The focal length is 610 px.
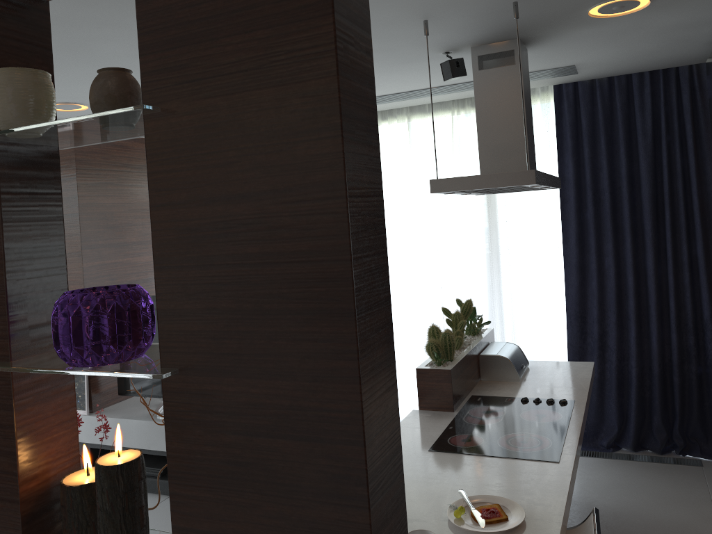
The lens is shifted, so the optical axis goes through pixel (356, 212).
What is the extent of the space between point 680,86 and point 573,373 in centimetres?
205

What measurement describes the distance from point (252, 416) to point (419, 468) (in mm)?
1789

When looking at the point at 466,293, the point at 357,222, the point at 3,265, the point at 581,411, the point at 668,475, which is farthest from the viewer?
the point at 466,293

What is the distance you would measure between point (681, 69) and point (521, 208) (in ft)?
4.49

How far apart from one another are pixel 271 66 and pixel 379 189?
19cm

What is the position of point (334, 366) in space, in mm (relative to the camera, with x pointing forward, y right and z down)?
(673, -24, 169)

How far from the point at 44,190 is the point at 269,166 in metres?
0.46

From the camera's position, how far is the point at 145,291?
877 mm

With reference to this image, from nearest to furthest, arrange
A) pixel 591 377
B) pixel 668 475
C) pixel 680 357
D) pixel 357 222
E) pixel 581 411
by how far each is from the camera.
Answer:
pixel 357 222, pixel 581 411, pixel 591 377, pixel 668 475, pixel 680 357

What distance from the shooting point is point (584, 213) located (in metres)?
4.31

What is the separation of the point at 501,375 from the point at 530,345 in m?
1.18

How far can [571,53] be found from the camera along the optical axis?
11.3ft

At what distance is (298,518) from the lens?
0.69m

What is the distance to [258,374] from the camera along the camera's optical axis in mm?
713

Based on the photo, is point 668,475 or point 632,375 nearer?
point 668,475

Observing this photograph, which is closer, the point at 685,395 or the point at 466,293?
the point at 685,395

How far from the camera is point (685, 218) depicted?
4.02 m

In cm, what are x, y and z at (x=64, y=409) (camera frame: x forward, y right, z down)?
(96, -45, 31)

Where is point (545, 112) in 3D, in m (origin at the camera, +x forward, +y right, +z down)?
(4.39, 1.35, -0.71)

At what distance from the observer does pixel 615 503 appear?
3.47 meters

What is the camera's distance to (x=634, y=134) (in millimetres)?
4188

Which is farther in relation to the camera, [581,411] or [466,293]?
[466,293]

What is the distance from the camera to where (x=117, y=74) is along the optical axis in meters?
0.84
